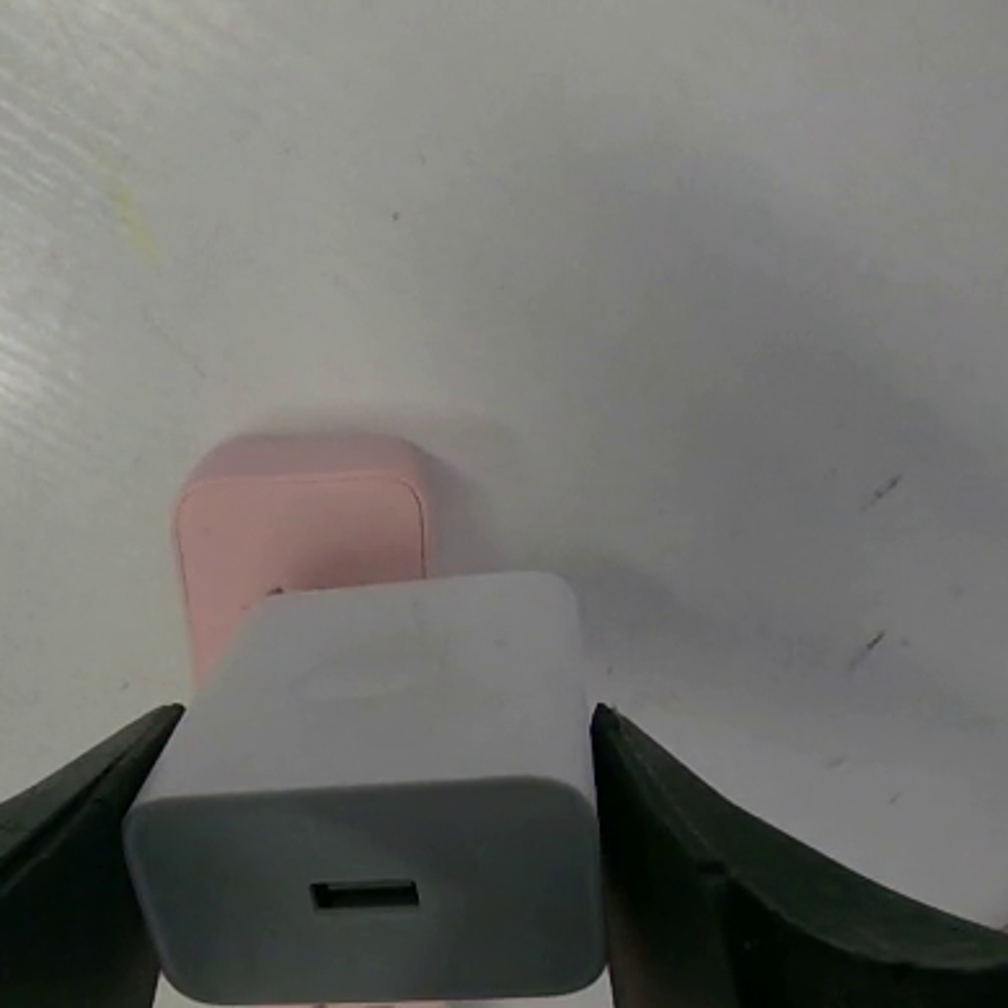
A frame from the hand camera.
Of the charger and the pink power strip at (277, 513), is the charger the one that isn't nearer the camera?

no

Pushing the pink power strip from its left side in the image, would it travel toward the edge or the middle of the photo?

the middle

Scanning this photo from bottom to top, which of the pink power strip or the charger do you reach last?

the pink power strip

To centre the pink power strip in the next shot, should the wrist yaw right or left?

left

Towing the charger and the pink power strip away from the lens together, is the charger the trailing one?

yes

